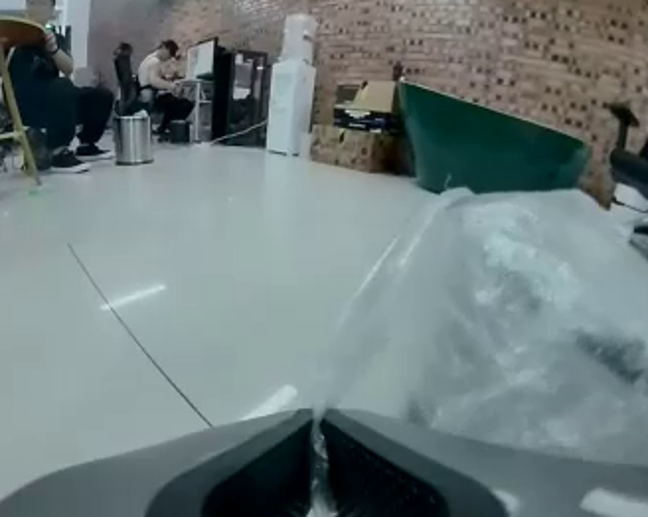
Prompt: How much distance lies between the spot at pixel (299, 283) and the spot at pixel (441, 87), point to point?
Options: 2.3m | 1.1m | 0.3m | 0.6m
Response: 2.3m

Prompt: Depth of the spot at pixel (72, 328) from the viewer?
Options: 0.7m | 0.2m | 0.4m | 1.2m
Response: 0.4m

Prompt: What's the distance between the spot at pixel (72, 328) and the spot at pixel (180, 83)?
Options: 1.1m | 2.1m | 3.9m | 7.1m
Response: 3.9m

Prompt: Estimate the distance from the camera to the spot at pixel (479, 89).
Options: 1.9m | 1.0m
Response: 1.9m

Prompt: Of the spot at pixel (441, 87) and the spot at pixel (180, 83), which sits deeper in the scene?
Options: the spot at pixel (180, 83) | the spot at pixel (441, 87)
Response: the spot at pixel (180, 83)

